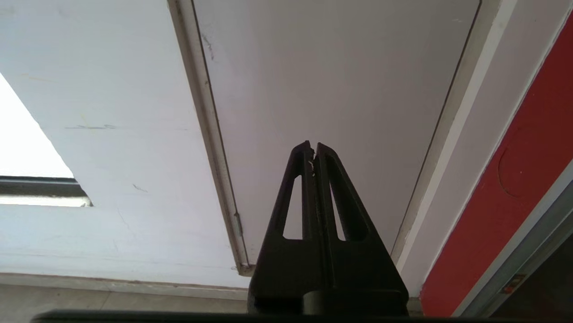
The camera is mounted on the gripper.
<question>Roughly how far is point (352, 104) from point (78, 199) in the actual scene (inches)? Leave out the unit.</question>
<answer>34.4</answer>
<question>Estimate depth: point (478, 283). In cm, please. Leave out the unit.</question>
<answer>67.9</answer>
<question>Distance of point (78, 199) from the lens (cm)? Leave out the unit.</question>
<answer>90.1</answer>
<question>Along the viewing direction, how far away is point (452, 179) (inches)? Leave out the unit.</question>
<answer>27.6</answer>
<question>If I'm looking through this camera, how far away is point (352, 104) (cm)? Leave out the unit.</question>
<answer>62.8</answer>
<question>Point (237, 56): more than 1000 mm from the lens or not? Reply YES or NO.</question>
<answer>NO</answer>
